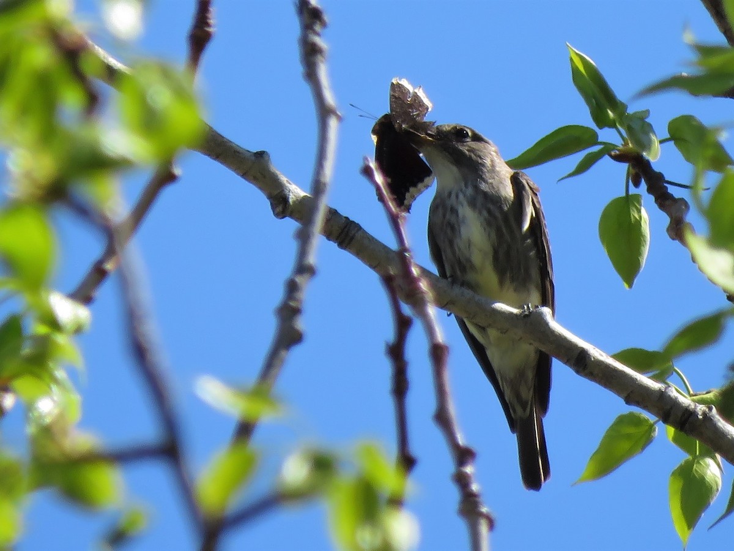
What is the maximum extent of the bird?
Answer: approximately 6.7 inches
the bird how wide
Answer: approximately 1.9 inches
